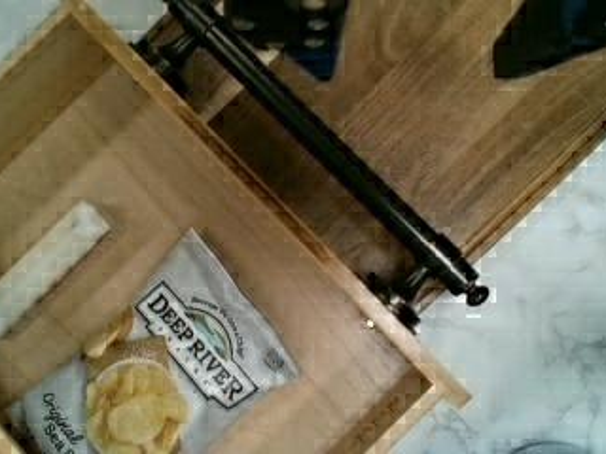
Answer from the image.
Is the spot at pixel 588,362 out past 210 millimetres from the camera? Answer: Yes
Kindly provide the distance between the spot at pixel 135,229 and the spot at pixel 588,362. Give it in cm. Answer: Close to 35.6 centimetres.
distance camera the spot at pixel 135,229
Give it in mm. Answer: Roughly 448 millimetres.
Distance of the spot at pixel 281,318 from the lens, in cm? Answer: Estimated at 43.7 centimetres.
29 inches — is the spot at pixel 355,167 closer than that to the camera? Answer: Yes
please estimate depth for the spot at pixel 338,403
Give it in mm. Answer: Estimated at 432 millimetres.
